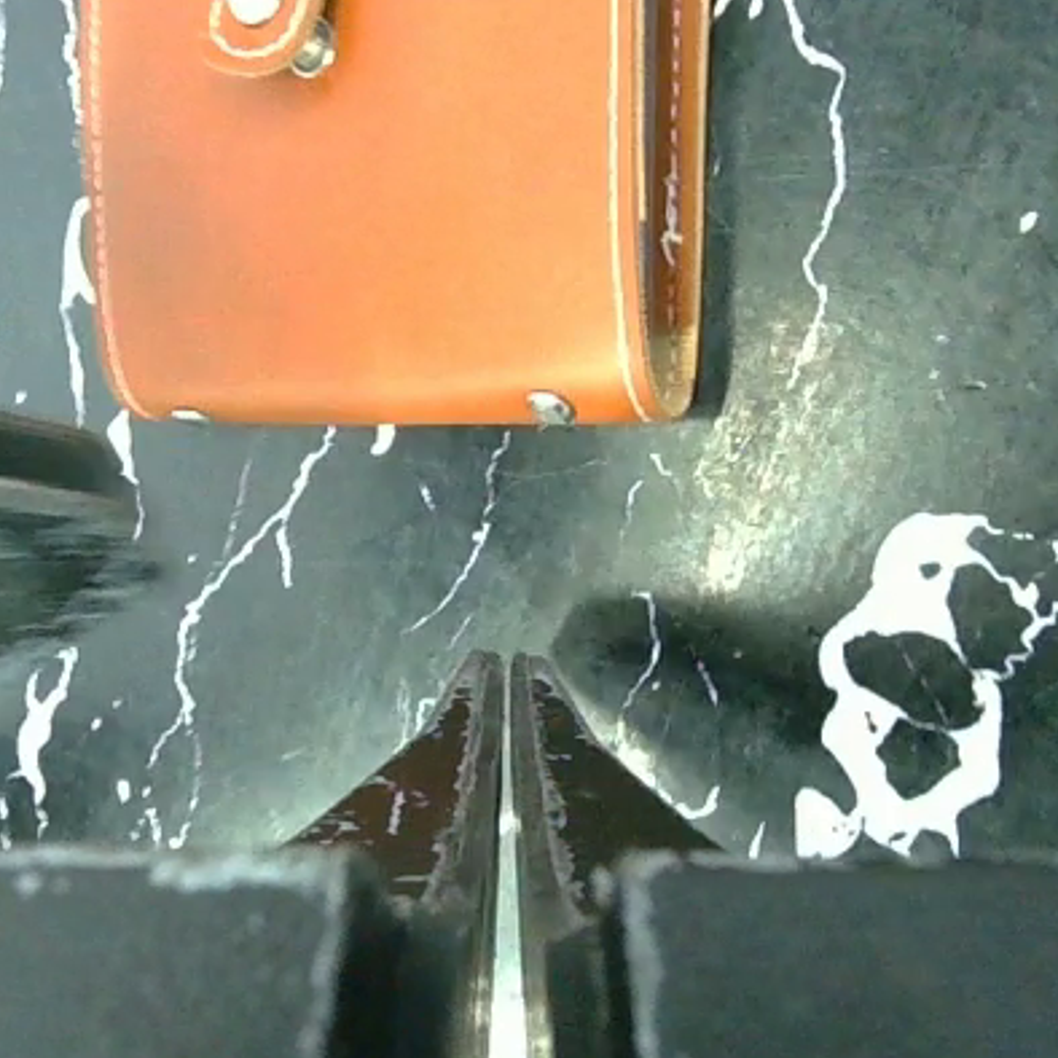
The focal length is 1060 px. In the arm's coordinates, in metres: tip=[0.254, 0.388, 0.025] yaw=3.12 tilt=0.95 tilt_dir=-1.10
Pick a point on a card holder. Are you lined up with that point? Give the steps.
Card holder: pixel (393, 130)
Spot straight below the gripper: (508, 688)
Error right in the image ≈ -0.013 m
Error up in the image ≈ 0.077 m
Image right, in the arm's axes = (cos(yaw), sin(yaw)) = (cos(3.12), sin(3.12)) = (-1.000, 0.022)
Image up, in the arm's axes = (-sin(yaw), cos(yaw)) = (-0.022, -1.000)
Move = error right · image right + error up · image up = -0.013 · (-1.000, 0.022) + 0.077 · (-0.022, -1.000) = (0.011, -0.077) m
Goal = tip + move = (0.254, 0.388) + (0.011, -0.077) = (0.265, 0.311) m
Length of the move = √(0.011² + (-0.077)²) = 0.078 m
Lined up (within 0.02 m)? 0.078 ≥ 0.02, so no
